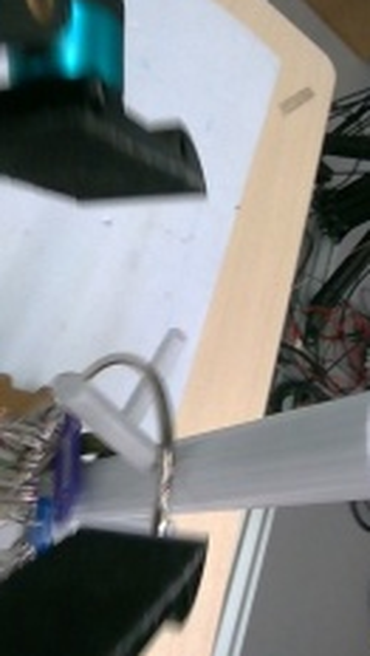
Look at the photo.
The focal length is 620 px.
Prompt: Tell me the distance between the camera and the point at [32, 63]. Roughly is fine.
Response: 3 inches

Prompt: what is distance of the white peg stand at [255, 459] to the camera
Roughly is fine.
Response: 5 inches

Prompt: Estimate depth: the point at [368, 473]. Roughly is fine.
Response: 4 inches

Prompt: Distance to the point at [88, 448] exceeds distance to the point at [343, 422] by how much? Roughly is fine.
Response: 4 inches

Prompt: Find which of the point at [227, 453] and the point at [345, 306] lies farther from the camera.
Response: the point at [345, 306]

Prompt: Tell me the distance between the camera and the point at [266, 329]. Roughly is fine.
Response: 19 inches

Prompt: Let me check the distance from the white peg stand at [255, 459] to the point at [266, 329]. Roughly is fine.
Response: 15 inches

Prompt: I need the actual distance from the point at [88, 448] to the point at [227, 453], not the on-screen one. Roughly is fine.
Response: 4 inches

